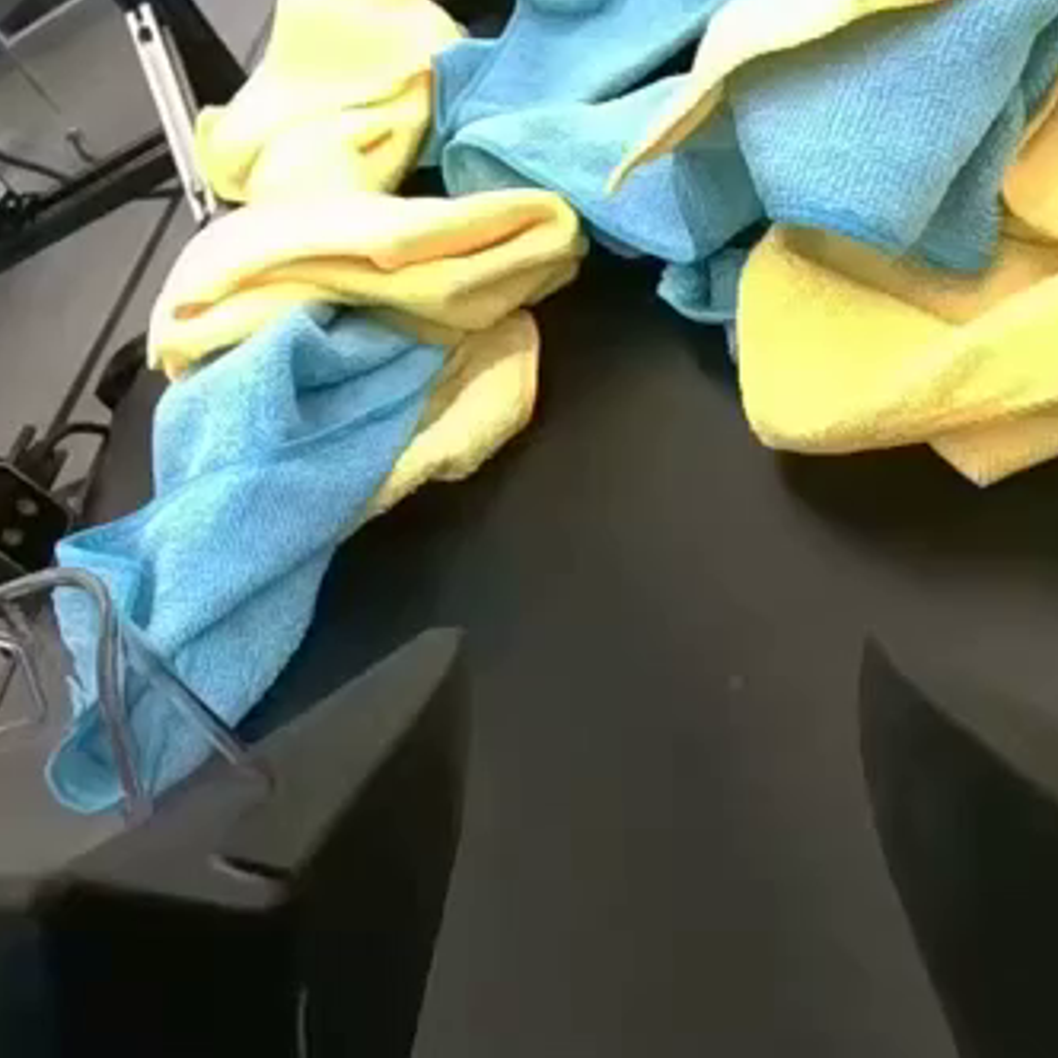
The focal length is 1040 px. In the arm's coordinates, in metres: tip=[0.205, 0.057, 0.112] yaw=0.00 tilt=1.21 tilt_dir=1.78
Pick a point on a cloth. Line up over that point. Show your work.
Cloth: at (431, 259)
Spot straight below the gripper: (962, 1022)
Error right in the image: about -0.106 m
Error up in the image: about 0.251 m
Image right, in the arm's axes = (cos(yaw), sin(yaw)) = (cos(0.00), sin(0.00)) = (1.000, 0.000)
Image up, in the arm's axes = (-sin(yaw), cos(yaw)) = (0.000, 1.000)
Move = error right * image right + error up * image up = -0.106 * (1.000, 0.000) + 0.251 * (0.000, 1.000) = (-0.106, 0.251) m
Target = tip + move = (0.205, 0.057) + (-0.106, 0.251) = (0.099, 0.308) m
Distance to move = sqrt((-0.106)^2 + 0.251^2) = 0.272 m
Lined up before moving (within 0.02 m)? 0.272 >= 0.02, so no
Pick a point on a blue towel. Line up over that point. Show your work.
Blue towel: at (285, 431)
Spot straight below the gripper: (962, 1022)
Error right in the image: about -0.147 m
Error up in the image: about 0.175 m
Image right, in the arm's axes = (cos(yaw), sin(yaw)) = (cos(0.00), sin(0.00)) = (1.000, 0.000)
Image up, in the arm's axes = (-sin(yaw), cos(yaw)) = (0.000, 1.000)
Move = error right * image right + error up * image up = -0.147 * (1.000, 0.000) + 0.175 * (0.000, 1.000) = (-0.147, 0.175) m
Target = tip + move = (0.205, 0.057) + (-0.147, 0.175) = (0.058, 0.232) m
Distance to move = sqrt((-0.147)^2 + 0.175^2) = 0.229 m
Lined up before moving (within 0.02 m)? 0.229 >= 0.02, so no
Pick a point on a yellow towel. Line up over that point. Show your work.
Yellow towel: at (1005, 361)
Spot straight below the gripper: (962, 1022)
Error right in the image: about 0.050 m
Error up in the image: about 0.119 m
Image right, in the arm's axes = (cos(yaw), sin(yaw)) = (cos(0.00), sin(0.00)) = (1.000, 0.000)
Image up, in the arm's axes = (-sin(yaw), cos(yaw)) = (0.000, 1.000)
Move = error right * image right + error up * image up = 0.050 * (1.000, 0.000) + 0.119 * (0.000, 1.000) = (0.050, 0.119) m
Target = tip + move = (0.205, 0.057) + (0.050, 0.119) = (0.255, 0.176) m
Distance to move = sqrt(0.050^2 + 0.119^2) = 0.129 m
Lined up before moving (within 0.02 m)? 0.129 >= 0.02, so no
